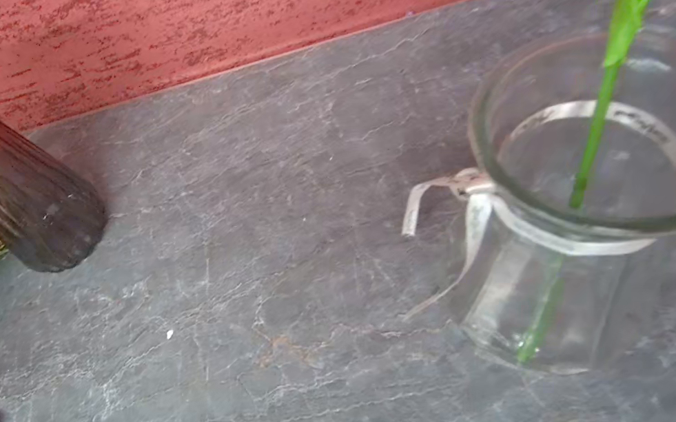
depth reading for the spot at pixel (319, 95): 18.9 inches.
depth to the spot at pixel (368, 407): 13.4 inches.
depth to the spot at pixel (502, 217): 9.5 inches.
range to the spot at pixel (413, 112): 17.9 inches.
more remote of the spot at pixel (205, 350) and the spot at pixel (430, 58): The spot at pixel (430, 58).
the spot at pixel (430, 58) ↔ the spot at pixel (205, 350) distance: 12.9 inches.
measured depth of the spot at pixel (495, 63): 18.4 inches.
